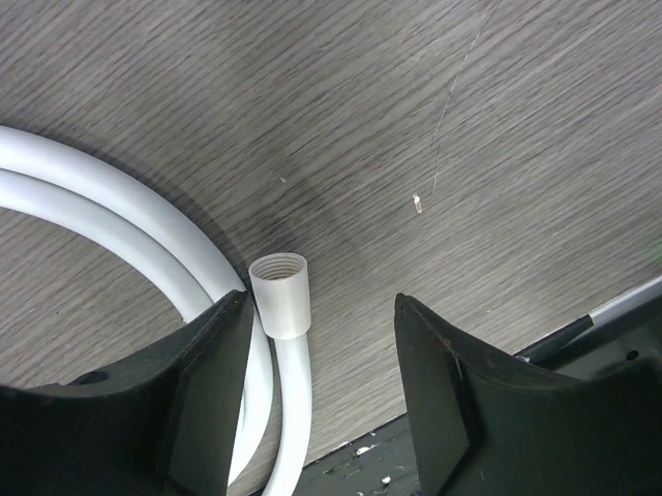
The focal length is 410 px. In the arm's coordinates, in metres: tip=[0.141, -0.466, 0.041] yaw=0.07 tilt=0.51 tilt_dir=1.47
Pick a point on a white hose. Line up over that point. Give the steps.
White hose: at (54, 183)
Where the gripper would land: (318, 273)
Error right in the image ≈ -0.093 m
Error up in the image ≈ 0.042 m
Image right, in the arm's axes = (cos(yaw), sin(yaw)) = (cos(0.07), sin(0.07)) = (0.998, 0.070)
Image up, in the arm's axes = (-sin(yaw), cos(yaw)) = (-0.070, 0.998)
Move = error right × image right + error up × image up = -0.093 × (0.998, 0.070) + 0.042 × (-0.070, 0.998) = (-0.096, 0.035) m
Target = tip + move = (0.141, -0.466) + (-0.096, 0.035) = (0.045, -0.431) m
Length of the move = √((-0.096)² + 0.035²) = 0.102 m
Already lined up (within 0.02 m)? 0.102 ≥ 0.02, so no
